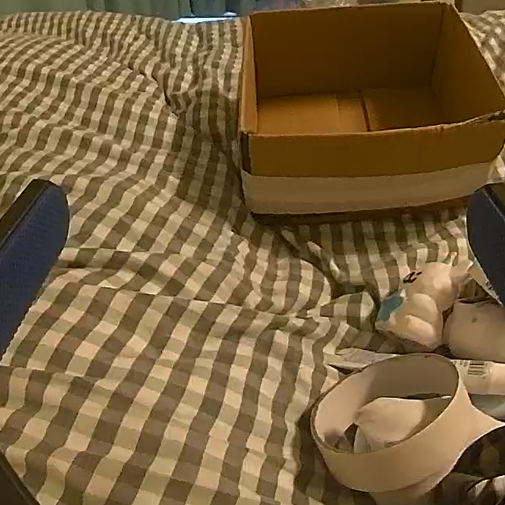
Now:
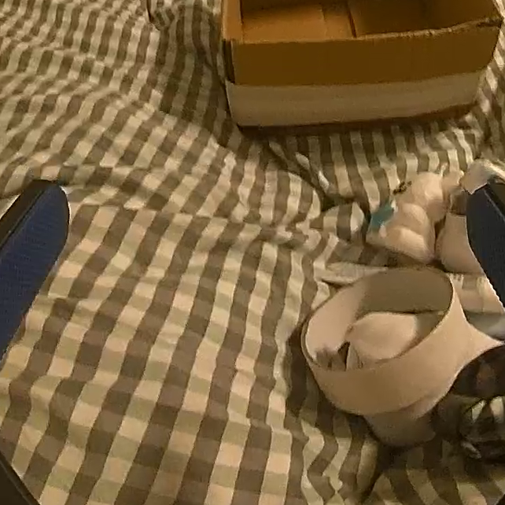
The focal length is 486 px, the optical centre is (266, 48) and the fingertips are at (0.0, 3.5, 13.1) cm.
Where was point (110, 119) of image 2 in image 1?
[127, 204]
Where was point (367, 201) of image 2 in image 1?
[377, 290]
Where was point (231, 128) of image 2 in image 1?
[245, 216]
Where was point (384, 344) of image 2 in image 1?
[391, 428]
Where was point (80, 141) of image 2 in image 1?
[98, 224]
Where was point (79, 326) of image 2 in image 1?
[96, 403]
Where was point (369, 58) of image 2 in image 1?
[382, 151]
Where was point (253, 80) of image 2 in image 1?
[268, 171]
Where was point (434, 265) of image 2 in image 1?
[441, 351]
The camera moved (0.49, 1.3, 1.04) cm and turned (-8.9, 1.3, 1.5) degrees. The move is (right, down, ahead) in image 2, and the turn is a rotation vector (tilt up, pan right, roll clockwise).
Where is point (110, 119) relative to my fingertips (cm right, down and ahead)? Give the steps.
In image 1: (127, 204)
Lens distortion: too large to triangulate
Depth: about 31.9 cm
Right of the camera: about -10.7 cm
Down from the camera: about 4.9 cm
From the fingertips = (right, down, depth) - fingertips = (-10.7, 4.9, 31.9) - (0.0, 3.5, 13.1) = (-10.7, 1.4, 18.8) cm
Between the fingers? no
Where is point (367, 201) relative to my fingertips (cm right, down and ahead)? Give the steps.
In image 1: (377, 290)
Lens distortion: too large to triangulate
Depth: about 32.2 cm
Right of the camera: about 7.0 cm
Down from the camera: about 10.7 cm
From the fingertips = (right, down, depth) - fingertips = (7.0, 10.7, 32.2) - (0.0, 3.5, 13.1) = (7.0, 7.2, 19.1) cm
Between the fingers? no
